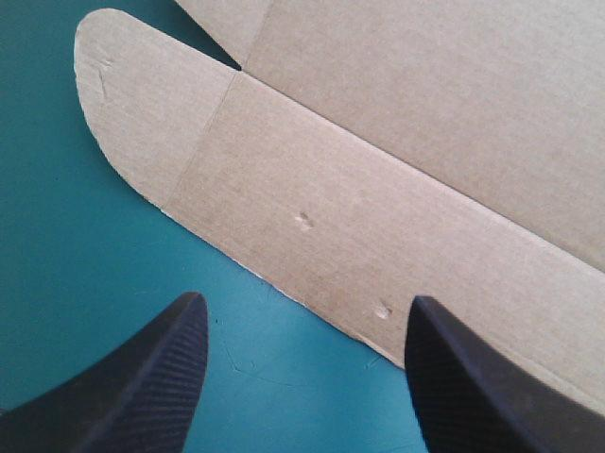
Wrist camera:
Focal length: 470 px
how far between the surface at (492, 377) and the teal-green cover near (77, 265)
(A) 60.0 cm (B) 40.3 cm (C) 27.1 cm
C
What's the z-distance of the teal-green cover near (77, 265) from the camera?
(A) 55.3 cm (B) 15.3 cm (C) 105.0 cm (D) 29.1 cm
D
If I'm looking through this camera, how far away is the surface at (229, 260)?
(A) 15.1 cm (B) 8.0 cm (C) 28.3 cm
C
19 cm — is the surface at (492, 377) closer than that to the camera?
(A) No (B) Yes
B
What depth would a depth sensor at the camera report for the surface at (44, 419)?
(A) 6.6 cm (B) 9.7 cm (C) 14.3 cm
A
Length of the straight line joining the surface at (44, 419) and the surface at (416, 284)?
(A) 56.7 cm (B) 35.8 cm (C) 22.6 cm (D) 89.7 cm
C
